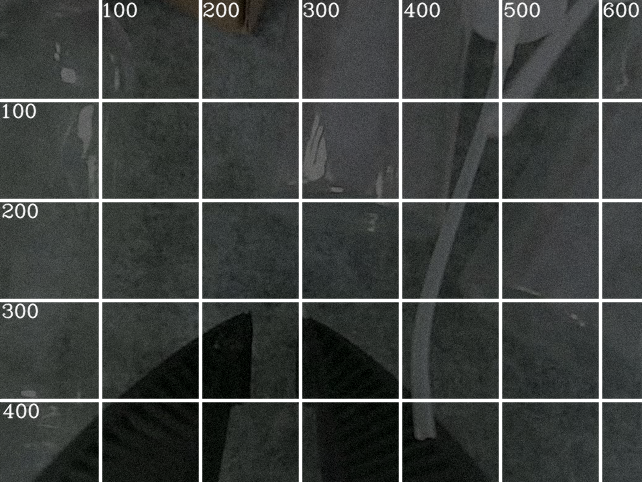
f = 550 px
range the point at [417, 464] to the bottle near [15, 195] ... 112 millimetres
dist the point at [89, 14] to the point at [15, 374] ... 92 millimetres
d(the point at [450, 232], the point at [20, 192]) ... 110 millimetres
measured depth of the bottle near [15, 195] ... 136 millimetres
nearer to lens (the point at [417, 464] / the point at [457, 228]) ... the point at [417, 464]
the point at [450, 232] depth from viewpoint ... 148 millimetres
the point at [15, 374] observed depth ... 132 millimetres
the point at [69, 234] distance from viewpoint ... 137 millimetres
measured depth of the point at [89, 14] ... 142 millimetres
